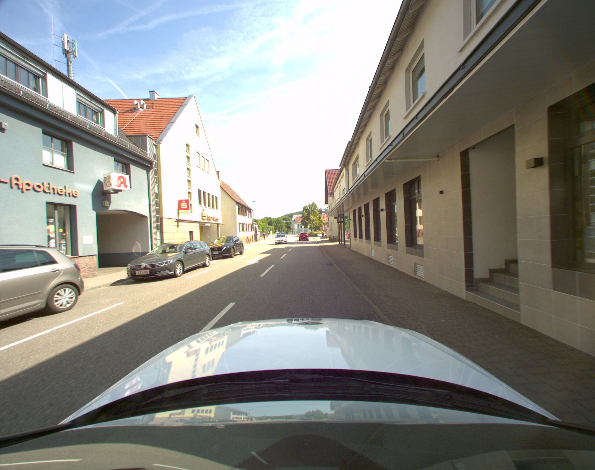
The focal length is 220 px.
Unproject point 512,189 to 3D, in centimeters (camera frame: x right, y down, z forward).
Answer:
(309, -63, 325)

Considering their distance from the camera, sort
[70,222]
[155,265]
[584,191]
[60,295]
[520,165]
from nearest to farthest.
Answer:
[520,165], [60,295], [155,265], [70,222], [584,191]

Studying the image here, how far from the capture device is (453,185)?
485 cm

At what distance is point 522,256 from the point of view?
3.24 meters

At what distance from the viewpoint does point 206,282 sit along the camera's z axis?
7.22 m

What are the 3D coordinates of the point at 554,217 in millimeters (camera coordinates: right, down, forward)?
(3360, -208, 2962)

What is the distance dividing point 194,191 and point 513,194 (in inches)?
821

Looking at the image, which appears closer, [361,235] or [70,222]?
[70,222]

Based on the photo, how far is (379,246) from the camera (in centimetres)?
1004

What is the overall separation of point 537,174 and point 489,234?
1.01m

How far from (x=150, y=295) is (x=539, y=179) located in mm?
8419

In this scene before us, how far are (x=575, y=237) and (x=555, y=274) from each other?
2.70ft

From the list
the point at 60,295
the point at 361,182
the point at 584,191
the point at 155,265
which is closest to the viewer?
the point at 60,295

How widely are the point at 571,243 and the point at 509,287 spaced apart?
948mm

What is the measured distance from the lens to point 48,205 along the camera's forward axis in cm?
830

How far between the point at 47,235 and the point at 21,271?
5255 millimetres

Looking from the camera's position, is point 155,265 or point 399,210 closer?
point 399,210

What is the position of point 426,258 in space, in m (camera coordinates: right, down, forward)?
(3.21, 0.64, 5.73)

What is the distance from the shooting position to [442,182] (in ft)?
15.9

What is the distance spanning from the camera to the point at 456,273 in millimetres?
4819

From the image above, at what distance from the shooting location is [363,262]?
388 inches

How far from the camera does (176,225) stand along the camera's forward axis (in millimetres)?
16707

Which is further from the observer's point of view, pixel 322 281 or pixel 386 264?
pixel 386 264
